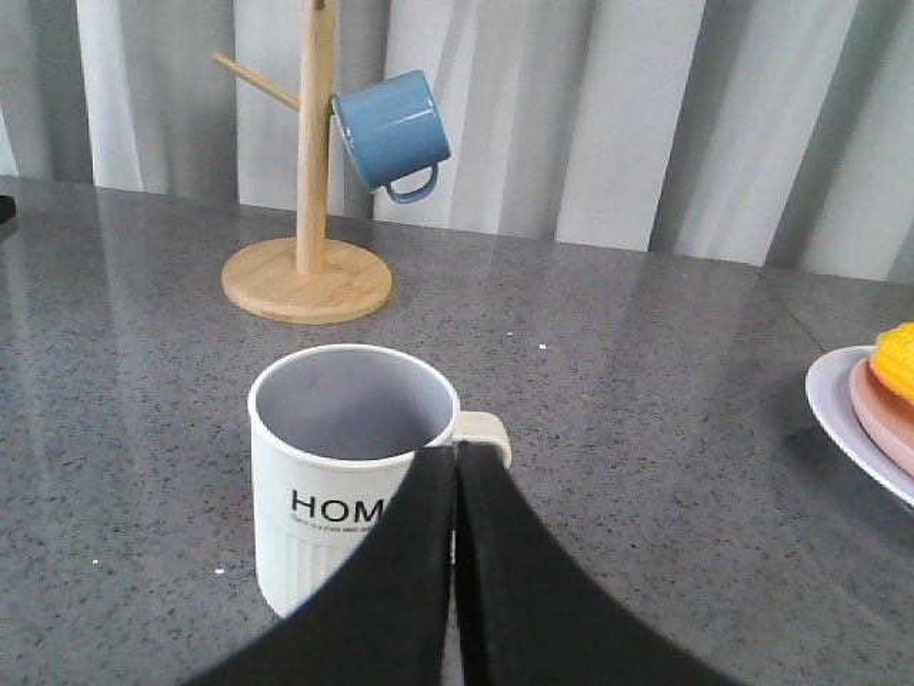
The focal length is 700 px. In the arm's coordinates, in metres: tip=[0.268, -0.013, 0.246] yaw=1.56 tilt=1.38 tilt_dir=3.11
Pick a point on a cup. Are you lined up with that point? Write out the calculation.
Cup: at (340, 413)
Going straight down, the gripper lands: below the picture
Error right in the picture ~ -0.047 m
Error up in the picture ~ 0.173 m
Picture right, in the arm's axes = (cos(yaw), sin(yaw)) = (cos(1.56), sin(1.56)) = (0.011, 1.000)
Picture up, in the arm's axes = (-sin(yaw), cos(yaw)) = (-1.000, 0.011)
Move = error right * picture right + error up * picture up = -0.047 * (0.011, 1.000) + 0.173 * (-1.000, 0.011) = (-0.174, -0.045) m
Target = tip + move = (0.268, -0.013) + (-0.174, -0.045) = (0.094, -0.058) m
Length of the move = sqrt((-0.174)**2 + (-0.045)**2) = 0.180 m
Lined up (within 0.02 m)? 0.180 >= 0.02, so no
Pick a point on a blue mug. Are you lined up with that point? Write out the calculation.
Blue mug: at (392, 129)
Going straight down, the gripper lands: below the picture
Error right in the picture ~ -0.037 m
Error up in the picture ~ 0.398 m
Picture right, in the arm's axes = (cos(yaw), sin(yaw)) = (cos(1.56), sin(1.56)) = (0.011, 1.000)
Picture up, in the arm's axes = (-sin(yaw), cos(yaw)) = (-1.000, 0.011)
Move = error right * picture right + error up * picture up = -0.037 * (0.011, 1.000) + 0.398 * (-1.000, 0.011) = (-0.398, -0.033) m
Target = tip + move = (0.268, -0.013) + (-0.398, -0.033) = (-0.130, -0.046) m
Length of the move = sqrt((-0.398)**2 + (-0.033)**2) = 0.399 m
Lined up (within 0.02 m)? 0.399 >= 0.02, so no
